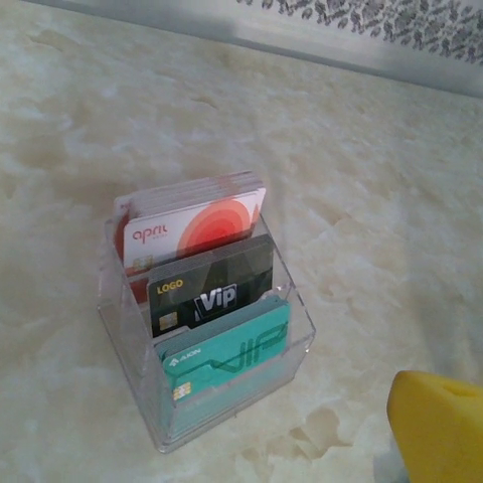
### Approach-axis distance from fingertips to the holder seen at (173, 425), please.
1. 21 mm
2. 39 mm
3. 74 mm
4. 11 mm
3

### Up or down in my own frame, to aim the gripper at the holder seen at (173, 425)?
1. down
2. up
1

